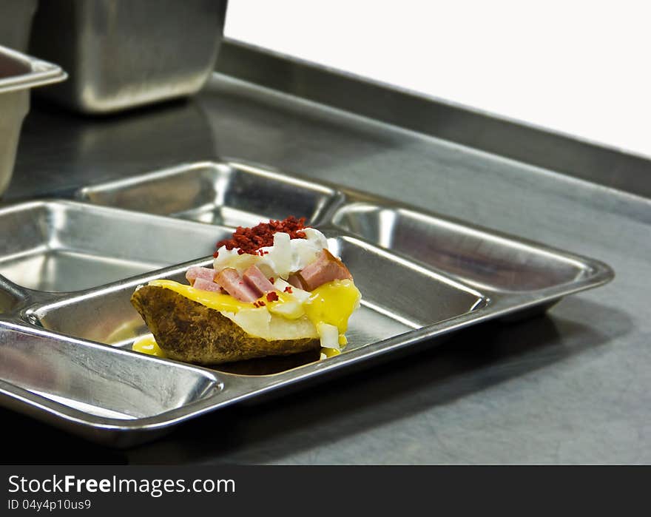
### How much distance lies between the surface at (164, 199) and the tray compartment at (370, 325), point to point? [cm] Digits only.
18

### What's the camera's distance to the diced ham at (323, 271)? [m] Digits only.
0.66

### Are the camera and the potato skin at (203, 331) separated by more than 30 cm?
yes

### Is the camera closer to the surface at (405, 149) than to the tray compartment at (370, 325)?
no

